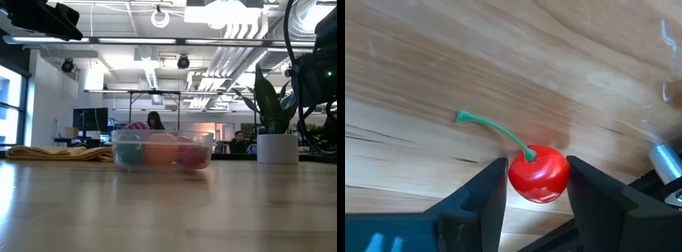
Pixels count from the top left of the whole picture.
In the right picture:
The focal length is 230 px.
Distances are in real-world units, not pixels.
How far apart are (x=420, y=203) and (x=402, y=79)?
0.283ft

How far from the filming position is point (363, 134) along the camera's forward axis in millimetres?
89

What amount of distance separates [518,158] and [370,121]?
0.199 feet

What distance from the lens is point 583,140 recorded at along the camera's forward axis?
0.112 metres

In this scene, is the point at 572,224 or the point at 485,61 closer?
the point at 485,61

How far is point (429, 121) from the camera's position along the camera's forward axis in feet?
0.291

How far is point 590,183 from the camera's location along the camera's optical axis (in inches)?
3.04

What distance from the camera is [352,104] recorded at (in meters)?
0.079

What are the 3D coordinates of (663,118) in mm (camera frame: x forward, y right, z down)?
(109, 73, -4)

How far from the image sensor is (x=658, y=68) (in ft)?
0.286

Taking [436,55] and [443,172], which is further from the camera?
[443,172]

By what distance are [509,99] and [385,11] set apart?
4.7 cm

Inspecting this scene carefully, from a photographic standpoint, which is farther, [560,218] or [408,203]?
[560,218]

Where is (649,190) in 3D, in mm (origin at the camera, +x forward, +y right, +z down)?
(143, 87, 41)

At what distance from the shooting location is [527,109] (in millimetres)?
92

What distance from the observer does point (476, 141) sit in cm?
10.1

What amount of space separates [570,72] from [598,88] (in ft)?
0.051
